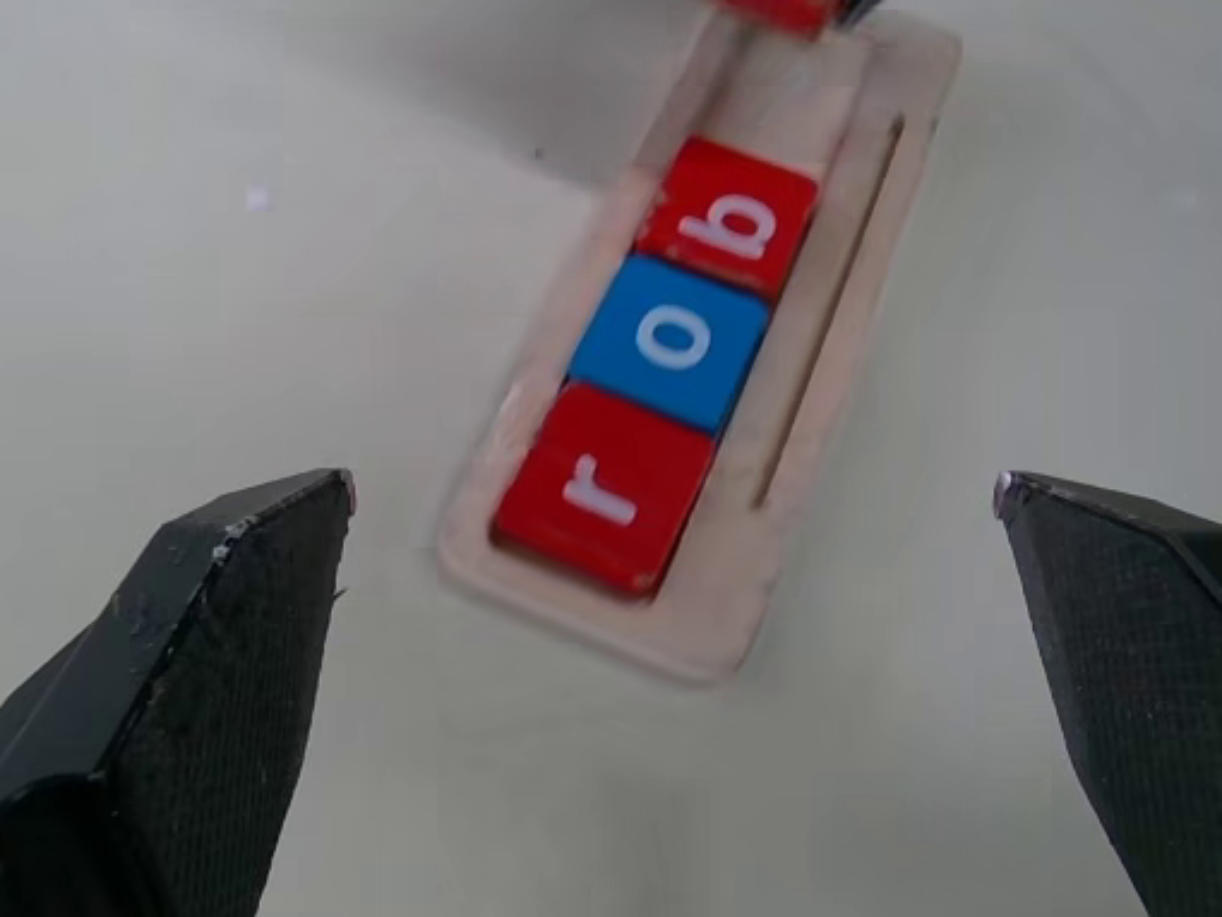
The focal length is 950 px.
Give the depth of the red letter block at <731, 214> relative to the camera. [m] Close to 0.198 m.
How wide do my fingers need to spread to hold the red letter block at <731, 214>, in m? Around 0.031 m across.
